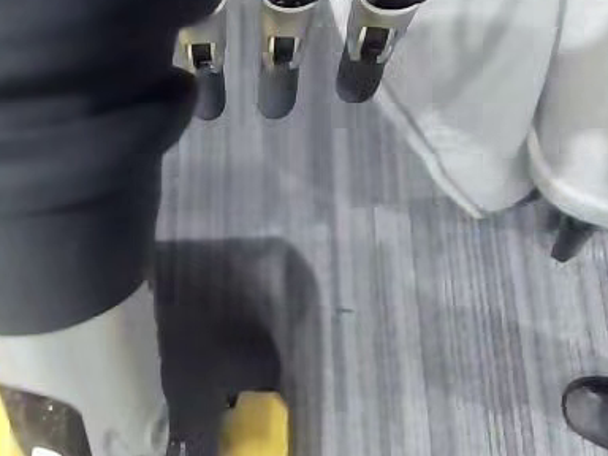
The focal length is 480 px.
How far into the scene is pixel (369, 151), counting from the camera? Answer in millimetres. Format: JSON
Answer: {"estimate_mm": 690}
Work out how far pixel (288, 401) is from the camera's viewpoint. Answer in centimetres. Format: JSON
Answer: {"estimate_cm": 67.6}
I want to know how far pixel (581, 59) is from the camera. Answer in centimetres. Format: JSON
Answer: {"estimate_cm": 24.5}
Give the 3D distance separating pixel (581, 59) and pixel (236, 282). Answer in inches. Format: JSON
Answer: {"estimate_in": 22.2}
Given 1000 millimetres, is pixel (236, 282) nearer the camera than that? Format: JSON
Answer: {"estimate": true}
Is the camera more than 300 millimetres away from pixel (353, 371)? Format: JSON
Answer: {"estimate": true}
